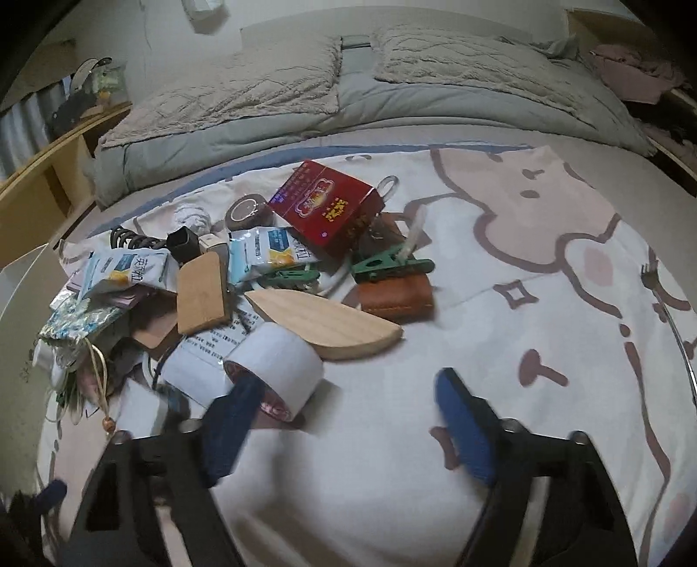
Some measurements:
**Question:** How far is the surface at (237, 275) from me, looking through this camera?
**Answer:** ~7.3 inches

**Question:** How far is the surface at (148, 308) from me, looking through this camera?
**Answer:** ~6.9 inches

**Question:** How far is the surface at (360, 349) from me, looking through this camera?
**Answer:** ~5.7 inches

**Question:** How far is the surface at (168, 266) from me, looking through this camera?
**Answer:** ~7.0 inches

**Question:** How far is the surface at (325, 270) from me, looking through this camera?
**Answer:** ~7.5 inches

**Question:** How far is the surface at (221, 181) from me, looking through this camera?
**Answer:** ~12.1 inches

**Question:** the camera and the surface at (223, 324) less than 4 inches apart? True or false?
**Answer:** false

